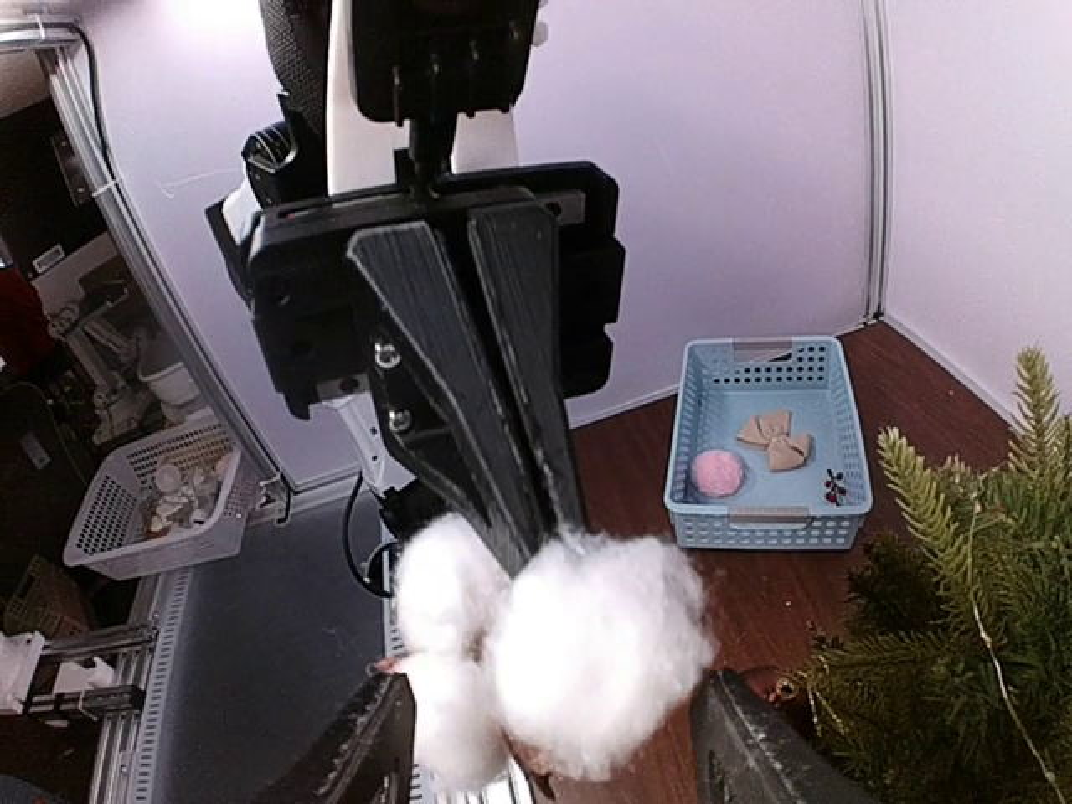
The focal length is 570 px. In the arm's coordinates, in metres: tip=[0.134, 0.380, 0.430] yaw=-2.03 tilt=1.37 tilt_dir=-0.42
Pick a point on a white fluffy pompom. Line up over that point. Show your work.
White fluffy pompom: pixel (600, 645)
Going straight down, the gripper lands at: (554, 702)
Gap right in the picture: about 0.012 m
Gap up in the picture: about -0.001 m
Picture right, in the arm's axes = (cos(yaw), sin(yaw)) = (cos(-2.03), sin(-2.03)) = (-0.443, -0.896)
Picture up, in the arm's axes = (-sin(yaw), cos(yaw)) = (0.896, -0.443)
Move = gap right * picture right + gap up * picture up = 0.012 * (-0.443, -0.896) + (-0.001) * (0.896, -0.443) = (-0.006, -0.010) m
New position = tip + move = (0.134, 0.380) + (-0.006, -0.010) = (0.128, 0.370) m
Length of the move = sqrt((-0.006)^2 + (-0.010)^2) = 0.012 m
Already lined up (within 0.02 m)? 0.012 < 0.02, so yes
